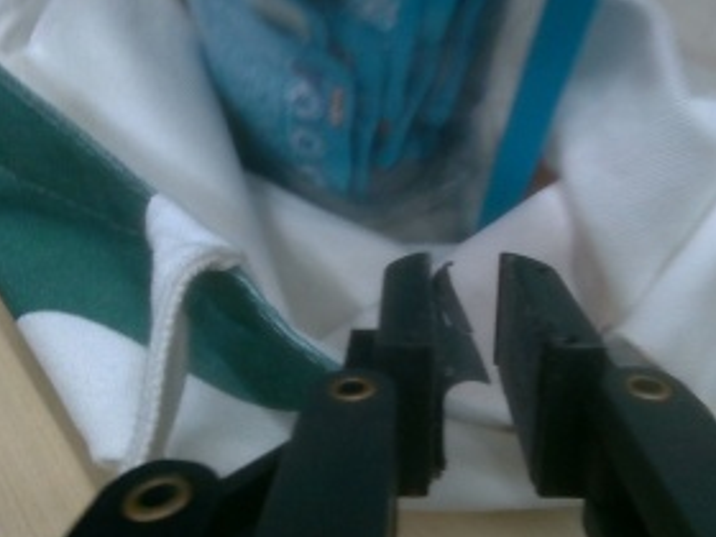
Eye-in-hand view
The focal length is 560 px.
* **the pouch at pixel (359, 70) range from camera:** 13.8cm
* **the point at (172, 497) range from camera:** 6.2cm
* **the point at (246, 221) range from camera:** 16.6cm
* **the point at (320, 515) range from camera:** 5.3cm
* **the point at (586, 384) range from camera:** 7.3cm
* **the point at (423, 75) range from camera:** 13.5cm
